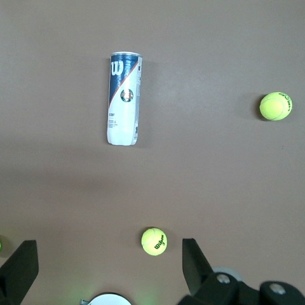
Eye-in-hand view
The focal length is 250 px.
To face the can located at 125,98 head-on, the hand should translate 1.2 cm right and 13.7 cm up.
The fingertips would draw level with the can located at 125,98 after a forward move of 41.4 cm.
